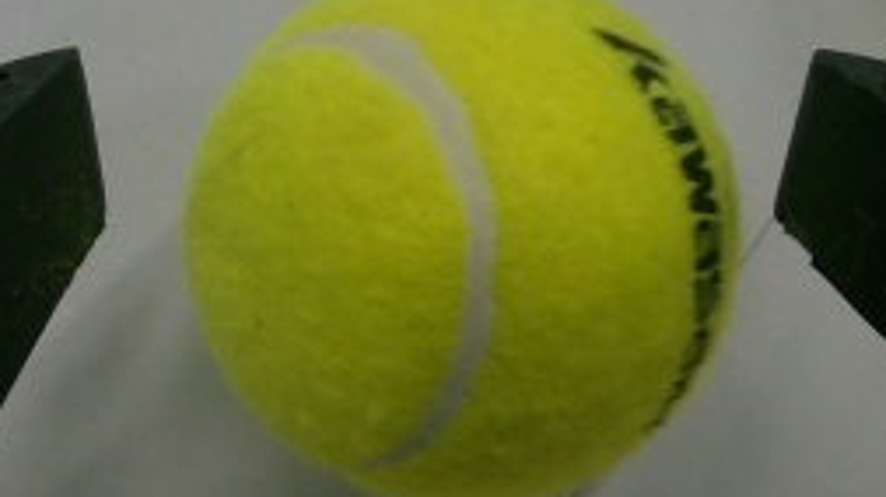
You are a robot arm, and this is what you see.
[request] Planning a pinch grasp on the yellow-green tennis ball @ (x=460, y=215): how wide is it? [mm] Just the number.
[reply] 56
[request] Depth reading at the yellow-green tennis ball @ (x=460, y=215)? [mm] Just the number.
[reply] 67
